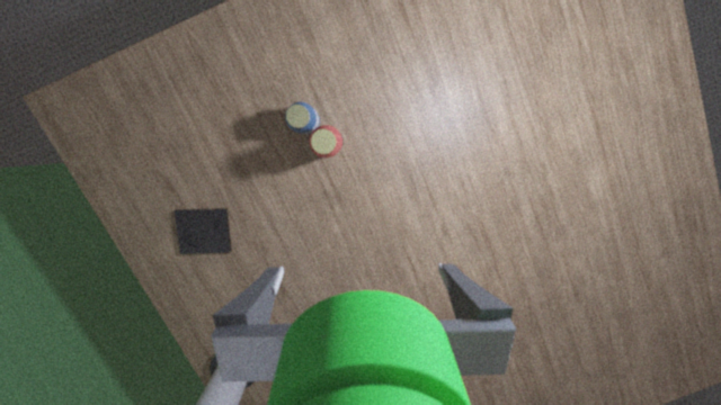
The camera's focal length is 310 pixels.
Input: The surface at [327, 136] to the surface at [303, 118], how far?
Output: 59mm
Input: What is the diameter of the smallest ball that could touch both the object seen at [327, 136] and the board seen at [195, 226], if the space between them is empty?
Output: 187mm
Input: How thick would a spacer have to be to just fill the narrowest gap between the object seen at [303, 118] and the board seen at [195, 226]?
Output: 180mm
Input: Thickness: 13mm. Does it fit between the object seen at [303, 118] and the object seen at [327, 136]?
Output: No
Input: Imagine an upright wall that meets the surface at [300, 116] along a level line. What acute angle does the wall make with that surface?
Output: 89°
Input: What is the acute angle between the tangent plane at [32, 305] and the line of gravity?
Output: 0°
